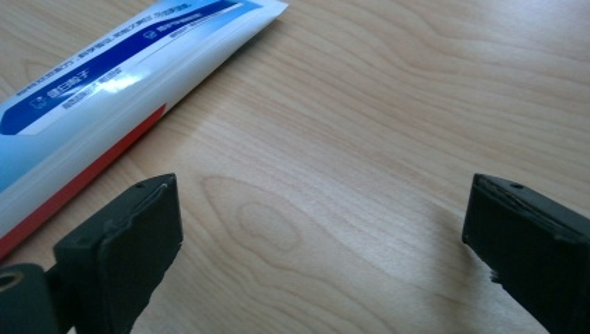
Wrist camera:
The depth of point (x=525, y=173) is 4.4 inches.
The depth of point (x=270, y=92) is 5.4 inches.
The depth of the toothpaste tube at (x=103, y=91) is 4.3 inches.
